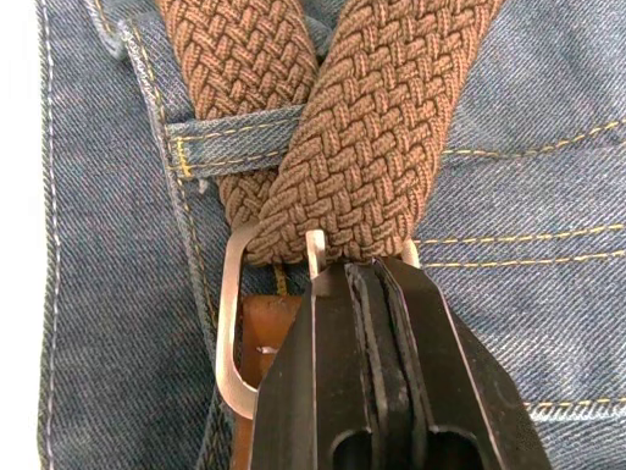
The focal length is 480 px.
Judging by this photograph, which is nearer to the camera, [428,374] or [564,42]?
[428,374]

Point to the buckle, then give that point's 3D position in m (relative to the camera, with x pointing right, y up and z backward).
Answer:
(230, 332), at (-0.015, -0.018, -0.089)

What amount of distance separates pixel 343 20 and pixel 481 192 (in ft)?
0.165

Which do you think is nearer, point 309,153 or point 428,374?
point 428,374

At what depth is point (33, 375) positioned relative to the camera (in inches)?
4.13

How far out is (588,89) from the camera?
122 mm

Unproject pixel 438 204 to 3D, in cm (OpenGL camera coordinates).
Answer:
(2.9, 0.7, -11.1)

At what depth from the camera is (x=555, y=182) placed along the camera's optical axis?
112mm

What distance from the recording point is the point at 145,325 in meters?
0.107

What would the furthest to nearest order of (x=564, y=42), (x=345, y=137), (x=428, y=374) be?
(x=564, y=42)
(x=345, y=137)
(x=428, y=374)

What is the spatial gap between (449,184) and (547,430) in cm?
5.6

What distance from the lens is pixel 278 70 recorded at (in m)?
0.104

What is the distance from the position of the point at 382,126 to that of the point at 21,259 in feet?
0.296

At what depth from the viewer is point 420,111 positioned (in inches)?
3.55

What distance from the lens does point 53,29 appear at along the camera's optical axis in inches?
5.28

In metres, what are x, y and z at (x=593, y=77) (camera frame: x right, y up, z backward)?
(0.073, 0.041, -0.123)

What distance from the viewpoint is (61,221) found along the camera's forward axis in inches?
4.61
